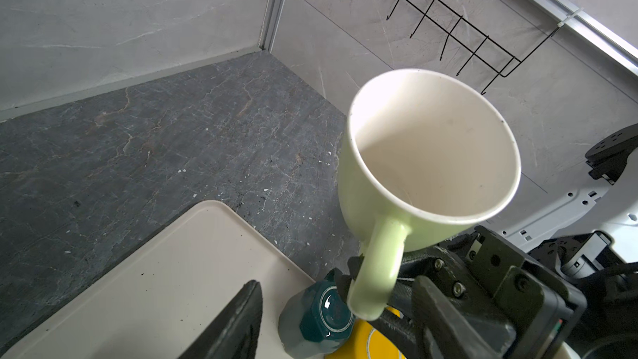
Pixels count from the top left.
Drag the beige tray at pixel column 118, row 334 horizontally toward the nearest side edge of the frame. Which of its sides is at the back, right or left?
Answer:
Right.
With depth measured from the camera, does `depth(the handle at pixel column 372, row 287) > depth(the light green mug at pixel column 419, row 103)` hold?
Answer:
No.
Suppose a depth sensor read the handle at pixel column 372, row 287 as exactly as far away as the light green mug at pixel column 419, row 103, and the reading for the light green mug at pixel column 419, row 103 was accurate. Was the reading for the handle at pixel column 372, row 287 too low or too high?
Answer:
Too high.
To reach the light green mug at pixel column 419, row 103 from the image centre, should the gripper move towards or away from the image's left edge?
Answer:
Away from.
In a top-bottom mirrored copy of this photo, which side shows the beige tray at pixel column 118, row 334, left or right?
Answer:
Left.
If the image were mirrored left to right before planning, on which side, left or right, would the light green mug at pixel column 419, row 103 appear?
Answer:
Left.
